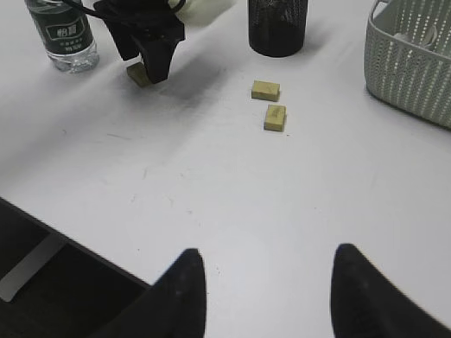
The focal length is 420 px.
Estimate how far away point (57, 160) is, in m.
0.445
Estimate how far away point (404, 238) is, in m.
0.394
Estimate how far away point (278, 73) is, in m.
0.544
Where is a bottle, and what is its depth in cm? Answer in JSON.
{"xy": [62, 26], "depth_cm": 48.3}
